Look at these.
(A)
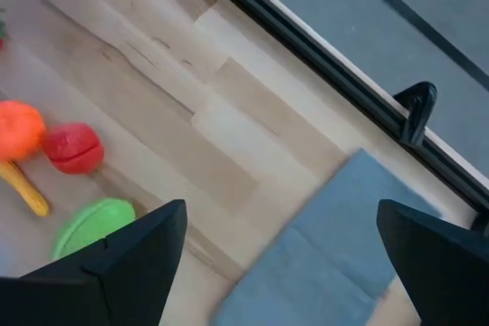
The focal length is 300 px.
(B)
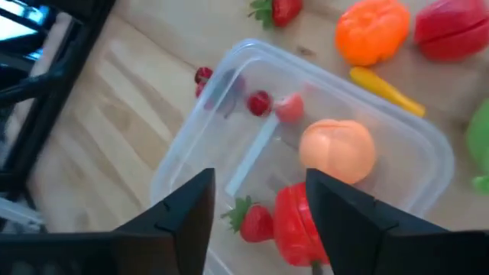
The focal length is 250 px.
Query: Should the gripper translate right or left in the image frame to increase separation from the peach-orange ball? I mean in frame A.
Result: right
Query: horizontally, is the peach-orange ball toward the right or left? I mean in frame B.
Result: right
